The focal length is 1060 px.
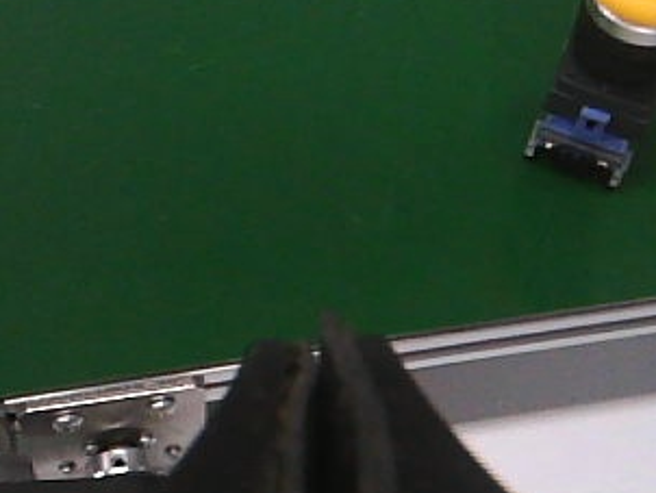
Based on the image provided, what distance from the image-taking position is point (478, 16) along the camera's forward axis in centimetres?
35.9

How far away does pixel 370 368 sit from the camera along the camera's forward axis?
11.0cm

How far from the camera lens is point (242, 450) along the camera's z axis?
9.3cm

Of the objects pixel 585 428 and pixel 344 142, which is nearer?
pixel 344 142

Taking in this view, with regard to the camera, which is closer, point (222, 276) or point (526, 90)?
point (222, 276)

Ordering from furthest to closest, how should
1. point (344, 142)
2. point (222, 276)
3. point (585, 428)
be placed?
1. point (585, 428)
2. point (344, 142)
3. point (222, 276)

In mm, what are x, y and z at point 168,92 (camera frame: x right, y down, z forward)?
(-51, -49, 333)

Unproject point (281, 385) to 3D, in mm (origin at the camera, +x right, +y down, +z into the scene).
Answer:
(-5, 14, 107)

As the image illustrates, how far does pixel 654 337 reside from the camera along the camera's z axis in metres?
0.337

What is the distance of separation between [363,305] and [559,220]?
66 mm

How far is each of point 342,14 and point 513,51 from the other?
0.059 metres

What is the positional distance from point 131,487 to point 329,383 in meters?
0.195

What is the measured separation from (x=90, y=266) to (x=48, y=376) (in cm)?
3.4

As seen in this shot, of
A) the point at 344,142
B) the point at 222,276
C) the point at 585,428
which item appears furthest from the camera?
the point at 585,428

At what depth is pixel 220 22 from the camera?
349 millimetres

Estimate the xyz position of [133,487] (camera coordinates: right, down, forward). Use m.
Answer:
(-0.053, 0.065, 0.294)

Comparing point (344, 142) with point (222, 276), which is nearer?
point (222, 276)

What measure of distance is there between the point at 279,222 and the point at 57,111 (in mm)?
79

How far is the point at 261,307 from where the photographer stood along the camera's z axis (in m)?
0.297

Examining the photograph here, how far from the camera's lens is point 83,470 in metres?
0.310

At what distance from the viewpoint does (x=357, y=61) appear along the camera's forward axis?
34.5 cm

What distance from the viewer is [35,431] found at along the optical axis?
0.946ft
